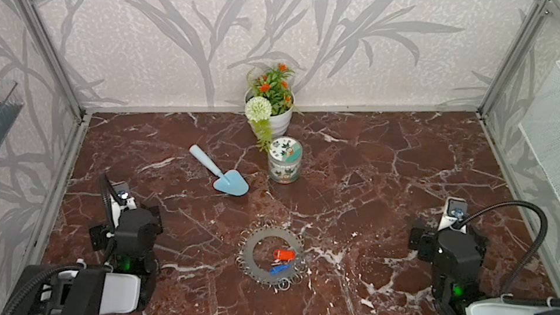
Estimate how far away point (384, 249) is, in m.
0.966
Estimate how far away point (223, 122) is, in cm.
121.8
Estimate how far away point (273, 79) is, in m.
1.072
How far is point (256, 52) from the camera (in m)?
1.149
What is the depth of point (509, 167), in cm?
117.3
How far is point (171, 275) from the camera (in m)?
0.925
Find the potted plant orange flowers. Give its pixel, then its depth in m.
(270, 100), 1.060 m
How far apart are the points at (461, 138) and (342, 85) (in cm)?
35.8
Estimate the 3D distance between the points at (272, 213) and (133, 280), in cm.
41.8
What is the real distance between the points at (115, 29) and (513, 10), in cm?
98.6
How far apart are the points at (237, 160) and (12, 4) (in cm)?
63.5
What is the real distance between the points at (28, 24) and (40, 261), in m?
0.554
